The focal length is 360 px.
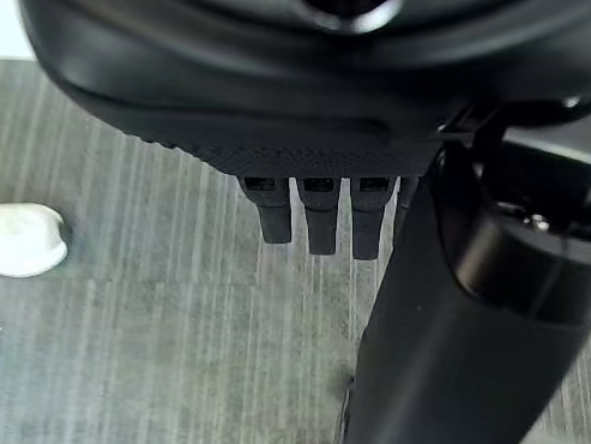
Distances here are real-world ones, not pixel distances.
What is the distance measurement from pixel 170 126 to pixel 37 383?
682 millimetres

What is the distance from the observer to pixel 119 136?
2.228ft

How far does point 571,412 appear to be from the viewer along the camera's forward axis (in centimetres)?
53.6

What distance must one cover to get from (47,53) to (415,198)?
61 millimetres

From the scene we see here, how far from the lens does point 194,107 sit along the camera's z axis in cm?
6.0

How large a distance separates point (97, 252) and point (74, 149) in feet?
0.604

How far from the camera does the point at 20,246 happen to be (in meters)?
0.594

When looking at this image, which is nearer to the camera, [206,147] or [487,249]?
[487,249]

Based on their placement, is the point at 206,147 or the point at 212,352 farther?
the point at 212,352

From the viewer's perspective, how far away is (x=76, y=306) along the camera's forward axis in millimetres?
611

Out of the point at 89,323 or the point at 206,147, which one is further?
the point at 89,323

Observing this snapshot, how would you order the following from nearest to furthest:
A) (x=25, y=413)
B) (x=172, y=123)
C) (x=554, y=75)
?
(x=554, y=75) < (x=172, y=123) < (x=25, y=413)

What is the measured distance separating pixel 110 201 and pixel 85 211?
1.63 inches

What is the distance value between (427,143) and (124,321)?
636mm

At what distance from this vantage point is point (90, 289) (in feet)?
2.024

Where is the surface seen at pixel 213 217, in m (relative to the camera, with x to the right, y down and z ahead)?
(-0.135, -0.007, 0.640)

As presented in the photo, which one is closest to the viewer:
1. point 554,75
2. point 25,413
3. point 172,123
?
point 554,75

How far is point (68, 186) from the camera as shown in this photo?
25.94 inches

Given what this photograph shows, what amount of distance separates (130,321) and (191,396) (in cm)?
15.2

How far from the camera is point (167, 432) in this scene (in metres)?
0.563

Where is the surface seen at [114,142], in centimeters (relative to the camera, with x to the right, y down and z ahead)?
(-30.4, -13.5, 67.7)

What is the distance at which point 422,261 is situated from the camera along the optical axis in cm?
6.0

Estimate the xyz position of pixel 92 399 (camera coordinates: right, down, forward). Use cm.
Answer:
(-29.9, 26.5, 57.8)
